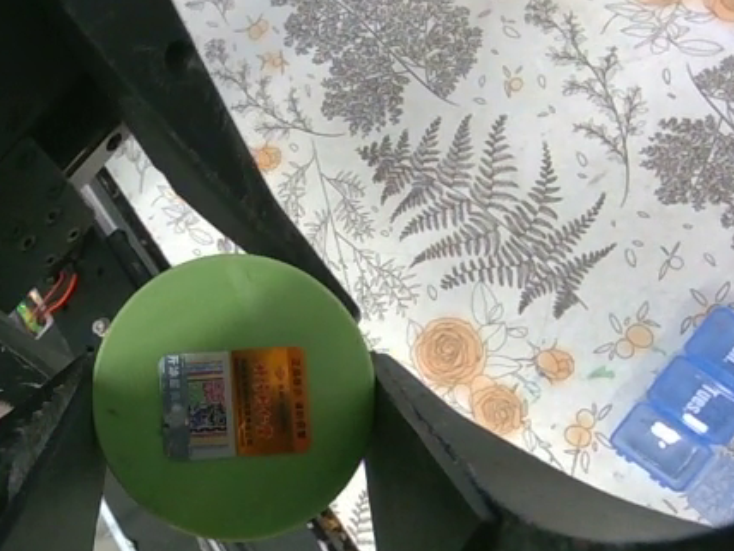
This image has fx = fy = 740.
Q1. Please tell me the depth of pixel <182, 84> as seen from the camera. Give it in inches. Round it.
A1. 6 in

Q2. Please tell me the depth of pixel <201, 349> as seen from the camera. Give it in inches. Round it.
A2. 5 in

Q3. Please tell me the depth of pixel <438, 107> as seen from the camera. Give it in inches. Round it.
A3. 18 in

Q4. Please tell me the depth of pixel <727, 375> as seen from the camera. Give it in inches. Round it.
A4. 15 in

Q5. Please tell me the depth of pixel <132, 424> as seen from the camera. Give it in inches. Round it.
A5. 4 in

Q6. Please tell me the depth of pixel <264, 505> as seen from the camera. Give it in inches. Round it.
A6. 5 in

